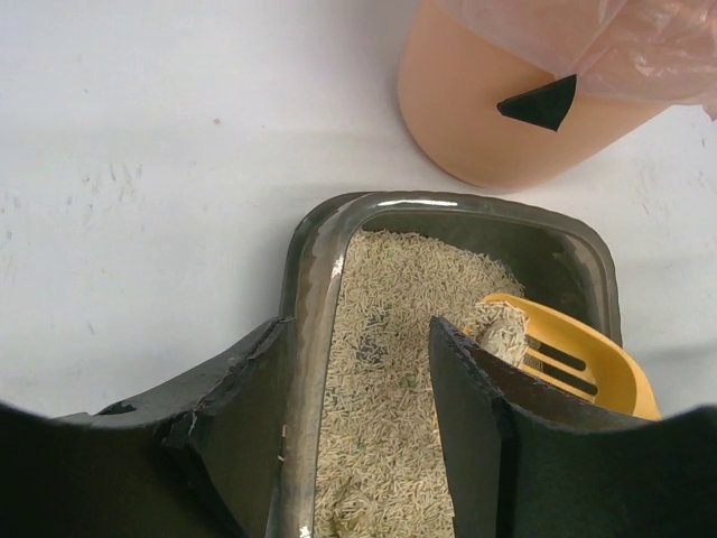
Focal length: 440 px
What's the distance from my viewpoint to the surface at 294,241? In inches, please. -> 12 inches
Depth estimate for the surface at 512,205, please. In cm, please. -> 31 centimeters
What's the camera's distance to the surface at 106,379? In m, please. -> 0.32 meters
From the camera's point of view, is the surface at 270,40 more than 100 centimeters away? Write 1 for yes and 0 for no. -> 0
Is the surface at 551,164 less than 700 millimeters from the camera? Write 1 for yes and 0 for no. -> 1
